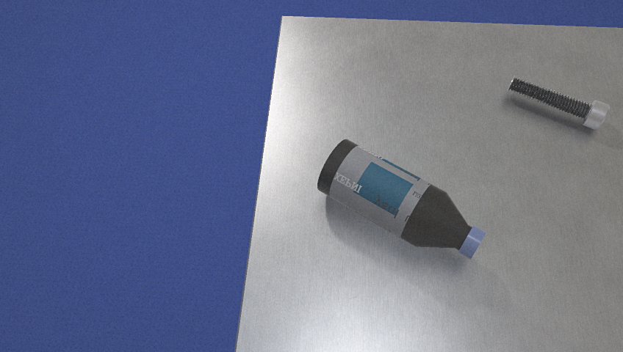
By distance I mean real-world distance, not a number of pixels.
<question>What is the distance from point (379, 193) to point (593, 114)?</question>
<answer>About 279 millimetres.</answer>
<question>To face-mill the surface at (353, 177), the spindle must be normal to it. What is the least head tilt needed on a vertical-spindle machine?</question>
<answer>About 32°.</answer>
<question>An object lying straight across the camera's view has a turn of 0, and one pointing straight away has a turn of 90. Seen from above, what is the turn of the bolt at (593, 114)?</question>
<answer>About 30°.</answer>
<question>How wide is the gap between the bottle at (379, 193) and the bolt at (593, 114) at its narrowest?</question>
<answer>About 186 millimetres.</answer>
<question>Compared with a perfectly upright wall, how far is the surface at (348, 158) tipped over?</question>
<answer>About 85°.</answer>
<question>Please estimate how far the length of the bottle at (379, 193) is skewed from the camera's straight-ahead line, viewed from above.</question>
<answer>About 54°.</answer>
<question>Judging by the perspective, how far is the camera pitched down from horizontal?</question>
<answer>About 58°.</answer>
